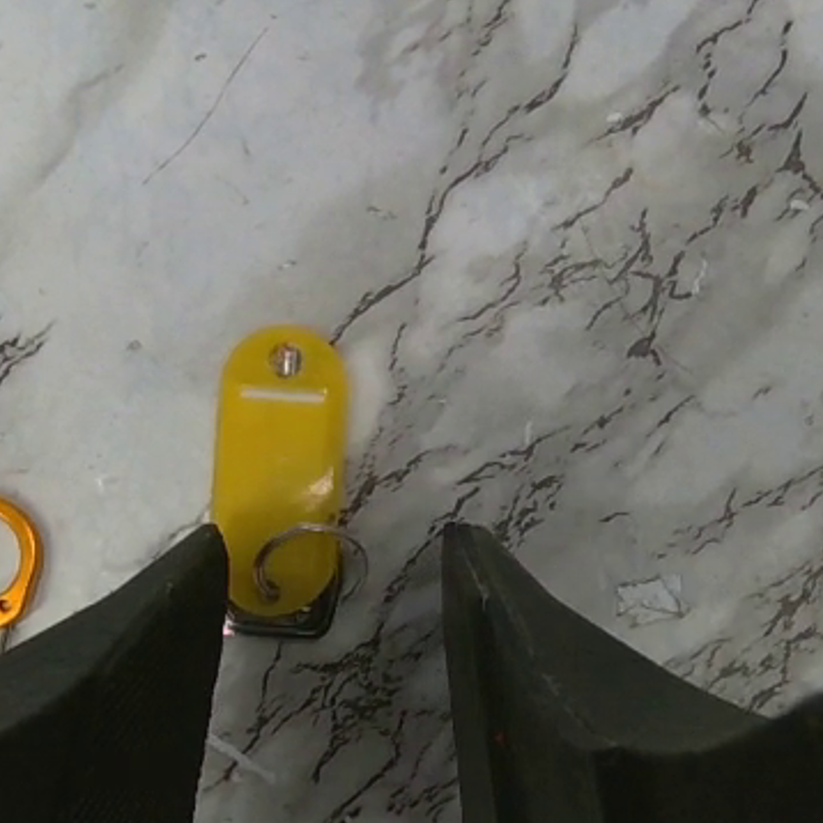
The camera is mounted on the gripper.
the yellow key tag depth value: 154 millimeters
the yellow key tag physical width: 22 millimeters
